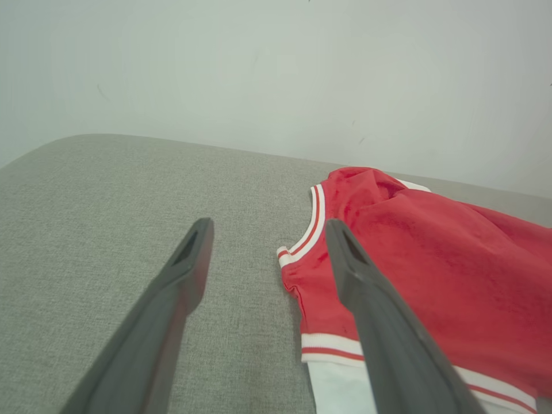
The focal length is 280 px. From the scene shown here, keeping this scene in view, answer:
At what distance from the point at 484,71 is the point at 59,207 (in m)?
0.806

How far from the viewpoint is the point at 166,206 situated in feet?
0.934

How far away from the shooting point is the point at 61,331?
0.548 feet

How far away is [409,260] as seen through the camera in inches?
10.05

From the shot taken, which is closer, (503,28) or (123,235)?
(123,235)

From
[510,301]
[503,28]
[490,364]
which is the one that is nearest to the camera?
[490,364]

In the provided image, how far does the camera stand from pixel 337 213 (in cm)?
29.6

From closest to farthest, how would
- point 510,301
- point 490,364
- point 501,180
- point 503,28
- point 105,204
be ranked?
1. point 490,364
2. point 510,301
3. point 105,204
4. point 503,28
5. point 501,180

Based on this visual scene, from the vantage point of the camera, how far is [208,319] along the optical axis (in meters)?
0.192

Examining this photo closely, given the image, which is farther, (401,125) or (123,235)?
(401,125)

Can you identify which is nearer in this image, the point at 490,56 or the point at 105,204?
the point at 105,204

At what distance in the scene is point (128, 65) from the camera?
1.829 feet

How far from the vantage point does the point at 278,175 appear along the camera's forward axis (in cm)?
38.8

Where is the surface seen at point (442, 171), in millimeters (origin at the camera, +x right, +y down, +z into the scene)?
(421, -89, 724)

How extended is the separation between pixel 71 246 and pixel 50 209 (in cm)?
7.0

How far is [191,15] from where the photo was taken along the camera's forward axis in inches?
20.80

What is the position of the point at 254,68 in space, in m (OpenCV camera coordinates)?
(-0.045, -0.287, 0.583)

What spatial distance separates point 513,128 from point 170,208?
2.645 ft

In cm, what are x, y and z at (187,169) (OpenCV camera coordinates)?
(-11.6, -4.9, 36.1)

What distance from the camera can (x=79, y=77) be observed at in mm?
558

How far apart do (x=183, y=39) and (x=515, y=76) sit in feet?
2.336

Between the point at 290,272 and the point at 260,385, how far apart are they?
8.3cm

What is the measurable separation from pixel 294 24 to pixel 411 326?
620mm
